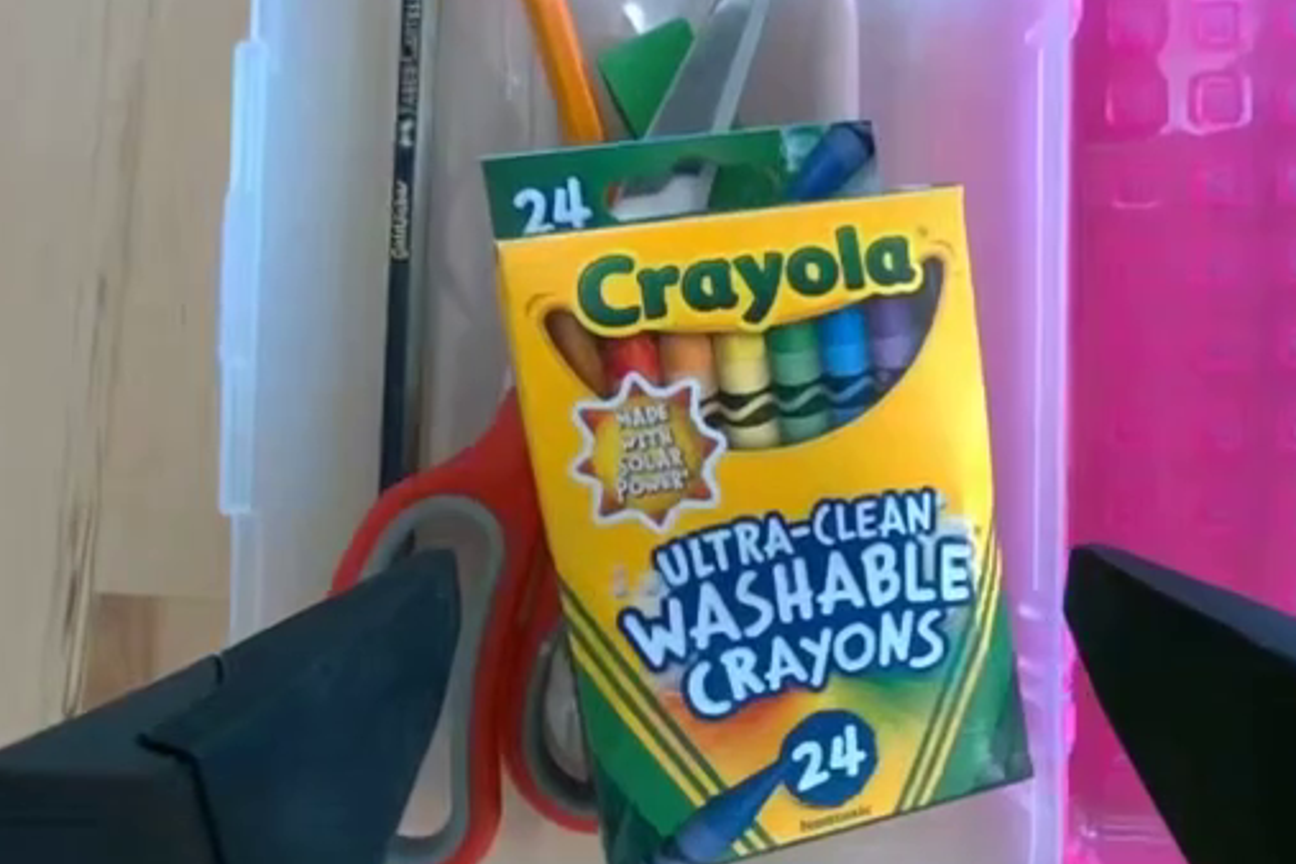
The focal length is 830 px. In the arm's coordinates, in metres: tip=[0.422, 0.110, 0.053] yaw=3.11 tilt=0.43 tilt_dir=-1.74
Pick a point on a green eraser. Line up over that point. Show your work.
Green eraser: pixel (642, 62)
Going straight down, the gripper lands at: (761, 574)
Error right in the picture ≈ -0.018 m
Error up in the picture ≈ 0.094 m
Picture right, in the arm's axes = (cos(yaw), sin(yaw)) = (cos(3.11), sin(3.11)) = (-1.000, 0.032)
Picture up, in the arm's axes = (-sin(yaw), cos(yaw)) = (-0.032, -1.000)
Move = error right × picture right + error up × picture up = -0.018 × (-1.000, 0.032) + 0.094 × (-0.032, -1.000) = (0.015, -0.095) m
Target = tip + move = (0.422, 0.110) + (0.015, -0.095) = (0.437, 0.015) m
Distance to move = √(0.015² + (-0.095)²) = 0.096 m
Lined up to begin with (within 0.02 m)? 0.096 ≥ 0.02, so no
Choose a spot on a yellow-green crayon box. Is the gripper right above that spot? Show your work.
Yellow-green crayon box: pixel (778, 561)
Going straight down, the gripper lands at: (761, 574)
Error right in the picture ≈ 0.003 m
Error up in the picture ≈ 0.002 m
Picture right, in the arm's axes = (cos(yaw), sin(yaw)) = (cos(3.11), sin(3.11)) = (-1.000, 0.032)
Picture up, in the arm's axes = (-sin(yaw), cos(yaw)) = (-0.032, -1.000)
Move = error right × picture right + error up × picture up = 0.003 × (-1.000, 0.032) + 0.002 × (-0.032, -1.000) = (-0.003, -0.002) m
Target = tip + move = (0.422, 0.110) + (-0.003, -0.002) = (0.419, 0.108) m
Distance to move = √((-0.003)² + (-0.002)²) = 0.004 m
Lined up (within 0.02 m)? 0.004 < 0.02, so yes
